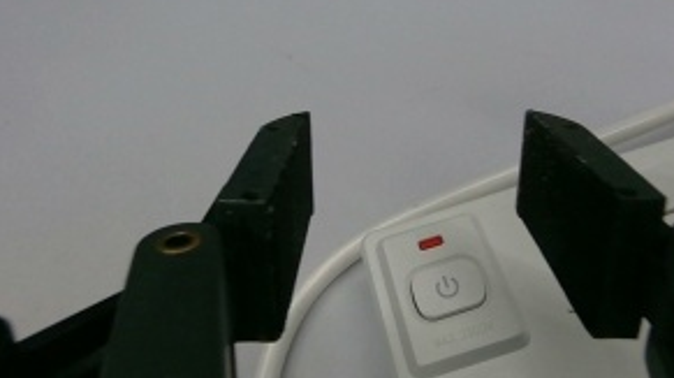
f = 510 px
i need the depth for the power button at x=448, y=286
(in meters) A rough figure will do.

0.13

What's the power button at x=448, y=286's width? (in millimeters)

13

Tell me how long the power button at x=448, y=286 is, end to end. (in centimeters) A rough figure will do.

2

